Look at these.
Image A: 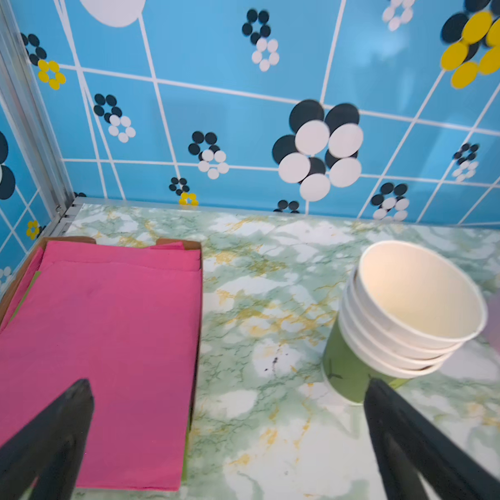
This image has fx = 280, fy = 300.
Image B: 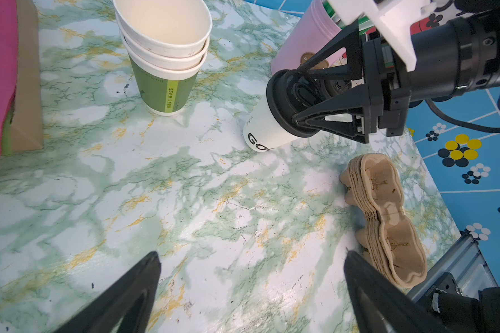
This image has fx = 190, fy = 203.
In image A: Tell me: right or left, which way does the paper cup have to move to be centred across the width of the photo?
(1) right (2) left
2
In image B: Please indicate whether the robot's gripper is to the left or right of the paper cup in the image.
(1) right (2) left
1
